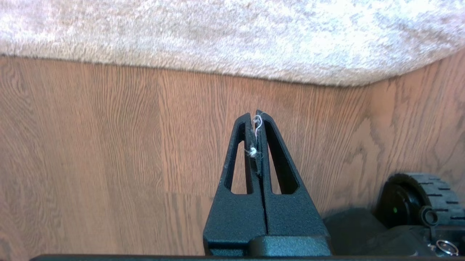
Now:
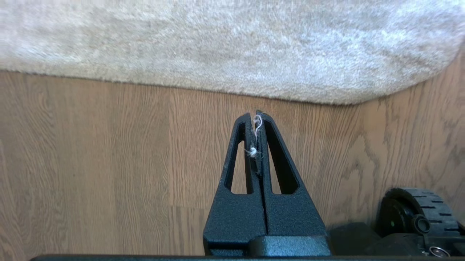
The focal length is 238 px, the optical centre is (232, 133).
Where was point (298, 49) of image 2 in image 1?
[301, 23]
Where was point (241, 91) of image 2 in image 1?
[237, 72]
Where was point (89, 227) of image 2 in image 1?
[83, 214]
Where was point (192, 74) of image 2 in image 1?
[182, 54]
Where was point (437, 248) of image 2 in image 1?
[444, 242]
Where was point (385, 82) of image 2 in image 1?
[399, 60]
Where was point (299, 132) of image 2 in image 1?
[301, 116]
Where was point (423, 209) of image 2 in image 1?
[430, 197]
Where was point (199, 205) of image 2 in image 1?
[195, 191]
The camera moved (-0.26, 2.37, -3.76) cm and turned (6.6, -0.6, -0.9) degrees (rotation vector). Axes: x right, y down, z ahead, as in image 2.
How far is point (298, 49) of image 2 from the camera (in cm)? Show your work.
In image 1: (301, 23)
Lens distortion: small
Corrected for the turn = (301, 23) rotated by (-6.6, 0.6, 0.9) degrees = (302, 55)
Shift in y = 55 − 49 = 6 px, too small to triangulate
Depth by eye ≈ 42.8 cm
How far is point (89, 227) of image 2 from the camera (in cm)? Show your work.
In image 1: (83, 214)
Lens distortion: small
Corrected for the turn = (83, 214) rotated by (-6.6, 0.6, 0.9) degrees = (78, 243)
Shift in y = 243 − 227 = 16 px
Pixels from centre = 243 − 133 = 110 px
Depth = (focal length × move down − pixels from centre × move ahead) ÷ shift = (238 × 2.37 − 110 × (-3.76)) ÷ 16 = (564.06 − (-413.6)) ÷ 16 = 977.66 ÷ 16 = 61.1 cm
